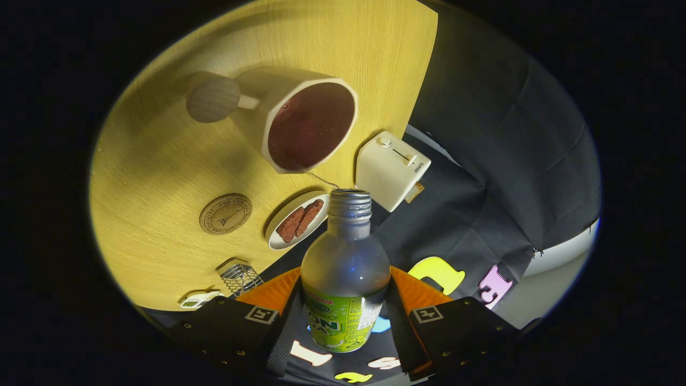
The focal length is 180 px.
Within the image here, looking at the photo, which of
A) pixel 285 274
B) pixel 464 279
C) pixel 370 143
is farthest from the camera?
pixel 464 279

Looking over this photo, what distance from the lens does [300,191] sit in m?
0.352

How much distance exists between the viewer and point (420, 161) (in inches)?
15.18

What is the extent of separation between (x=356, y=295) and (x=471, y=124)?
2.915 feet

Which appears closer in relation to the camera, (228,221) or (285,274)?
(285,274)

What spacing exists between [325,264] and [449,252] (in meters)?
0.804

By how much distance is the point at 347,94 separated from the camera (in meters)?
0.103

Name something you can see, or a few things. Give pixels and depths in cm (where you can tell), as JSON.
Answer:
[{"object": "yellow wood-grain table", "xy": [160, 161]}, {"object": "round wooden knob handle", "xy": [213, 98]}, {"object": "cream toaster", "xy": [392, 169], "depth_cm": 38.8}, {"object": "round cork coaster", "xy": [225, 213], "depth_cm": 21.6}, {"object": "green label", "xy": [344, 321], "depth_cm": 9.4}]

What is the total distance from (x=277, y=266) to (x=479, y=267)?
99.2 centimetres

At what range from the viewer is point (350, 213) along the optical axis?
0.324ft

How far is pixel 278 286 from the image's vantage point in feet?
0.331

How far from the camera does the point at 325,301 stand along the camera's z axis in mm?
93

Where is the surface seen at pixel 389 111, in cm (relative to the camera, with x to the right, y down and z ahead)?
(10.7, -25.9, 38.8)

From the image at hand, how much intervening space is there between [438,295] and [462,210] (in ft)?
2.834

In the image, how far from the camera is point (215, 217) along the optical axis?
7.97 inches

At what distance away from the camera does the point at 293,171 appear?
11.5 cm

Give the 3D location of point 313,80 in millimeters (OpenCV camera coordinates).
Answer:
(-18, -75, 73)

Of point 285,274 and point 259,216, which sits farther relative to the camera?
point 259,216
